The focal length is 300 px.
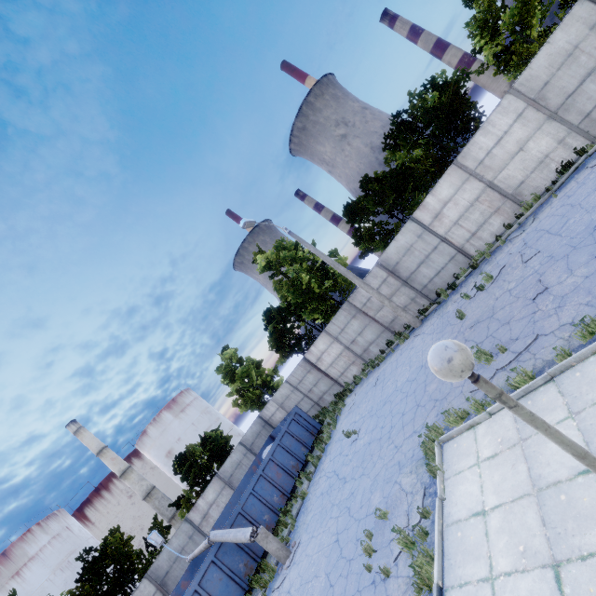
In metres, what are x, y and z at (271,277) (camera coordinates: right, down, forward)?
(-1.88, -1.49, 21.16)

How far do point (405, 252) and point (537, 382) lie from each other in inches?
411

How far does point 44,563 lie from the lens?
111 ft

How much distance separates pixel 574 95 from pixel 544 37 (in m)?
5.37

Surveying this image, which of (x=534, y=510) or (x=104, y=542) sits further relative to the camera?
(x=104, y=542)

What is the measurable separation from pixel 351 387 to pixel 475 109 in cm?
1708

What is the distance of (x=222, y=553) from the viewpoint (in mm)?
12477

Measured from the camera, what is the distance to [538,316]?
7.46m

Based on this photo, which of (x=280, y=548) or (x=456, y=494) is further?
(x=280, y=548)

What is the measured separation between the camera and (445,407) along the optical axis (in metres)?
8.47

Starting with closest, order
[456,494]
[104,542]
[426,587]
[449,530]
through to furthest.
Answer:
[426,587] → [449,530] → [456,494] → [104,542]

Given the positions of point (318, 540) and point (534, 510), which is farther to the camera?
point (318, 540)

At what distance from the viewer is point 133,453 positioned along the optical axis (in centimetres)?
7644

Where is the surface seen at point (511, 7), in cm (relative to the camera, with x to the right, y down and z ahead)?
(1000, -1357, 1394)

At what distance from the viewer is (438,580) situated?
504 cm

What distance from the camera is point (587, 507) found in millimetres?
3963

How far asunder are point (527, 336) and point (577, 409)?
8.67 feet

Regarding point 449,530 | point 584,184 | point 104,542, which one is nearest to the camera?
point 449,530

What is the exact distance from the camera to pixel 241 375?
27594 mm

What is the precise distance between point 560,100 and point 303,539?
1891 centimetres

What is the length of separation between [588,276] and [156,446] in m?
59.1

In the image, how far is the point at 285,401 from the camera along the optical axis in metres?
23.7

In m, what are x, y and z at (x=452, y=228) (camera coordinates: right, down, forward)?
(7.36, -3.31, 14.23)
